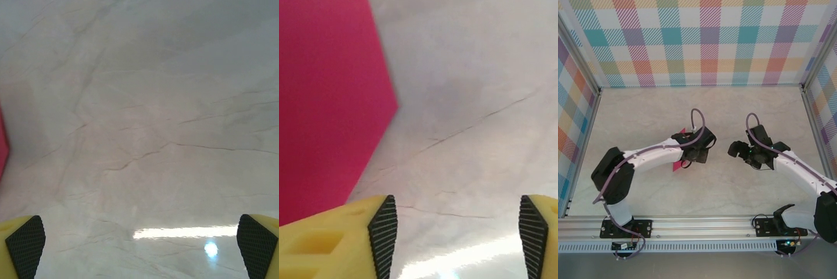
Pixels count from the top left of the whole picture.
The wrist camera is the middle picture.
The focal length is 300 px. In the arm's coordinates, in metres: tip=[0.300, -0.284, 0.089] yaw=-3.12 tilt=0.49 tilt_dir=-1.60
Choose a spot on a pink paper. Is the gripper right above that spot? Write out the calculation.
Pink paper: at (297, 72)
Going straight down, the gripper lands at: (452, 164)
Gap right in the image ~ -0.085 m
Gap up in the image ~ 0.051 m
Image right, in the arm's axes = (cos(yaw), sin(yaw)) = (cos(-3.12), sin(-3.12)) = (-1.000, -0.022)
Image up, in the arm's axes = (-sin(yaw), cos(yaw)) = (0.022, -1.000)
Move = gap right * image right + gap up * image up = -0.085 * (-1.000, -0.022) + 0.051 * (0.022, -1.000) = (0.086, -0.049) m
Target = tip + move = (0.300, -0.284) + (0.086, -0.049) = (0.386, -0.333) m
Distance to move = sqrt(0.086**2 + (-0.049)**2) = 0.099 m
Lined up (within 0.02 m)? 0.099 >= 0.02, so no
